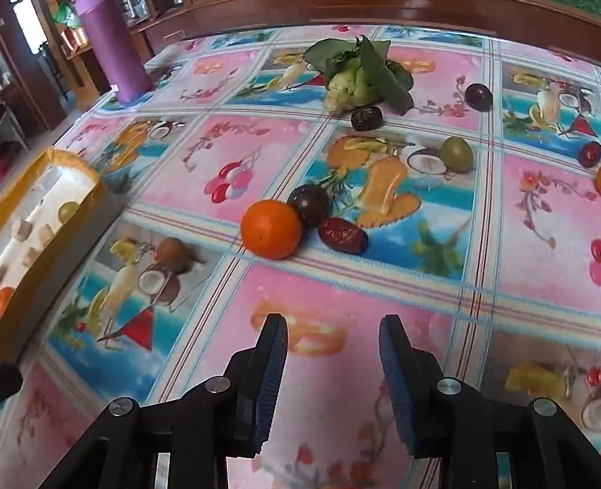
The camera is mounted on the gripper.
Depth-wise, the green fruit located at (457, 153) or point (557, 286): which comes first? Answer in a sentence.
Of the green fruit located at (457, 153) and point (557, 286), the lower depth value goes to point (557, 286).
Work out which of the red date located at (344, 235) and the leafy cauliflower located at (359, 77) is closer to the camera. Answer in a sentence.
Between the red date located at (344, 235) and the leafy cauliflower located at (359, 77), the one closer to the camera is the red date.
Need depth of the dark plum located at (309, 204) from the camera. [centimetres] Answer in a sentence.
The distance from the camera to the dark plum located at (309, 204) comes out to 20 centimetres.
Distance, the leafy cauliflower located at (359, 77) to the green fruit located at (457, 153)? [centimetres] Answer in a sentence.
The distance separating the leafy cauliflower located at (359, 77) and the green fruit located at (457, 153) is roughly 11 centimetres.
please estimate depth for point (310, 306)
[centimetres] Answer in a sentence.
Relative to the camera, point (310, 306) sits at a depth of 18 centimetres.
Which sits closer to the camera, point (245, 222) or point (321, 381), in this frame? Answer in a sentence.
The nearer to the camera, of point (245, 222) and point (321, 381), is point (321, 381).
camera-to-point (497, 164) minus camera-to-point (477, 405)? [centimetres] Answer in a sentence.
The distance from the camera to point (497, 164) minus the distance to point (477, 405) comes out to 15 centimetres.
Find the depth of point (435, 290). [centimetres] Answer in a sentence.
From the viewpoint of this photo, point (435, 290) is 17 centimetres away.
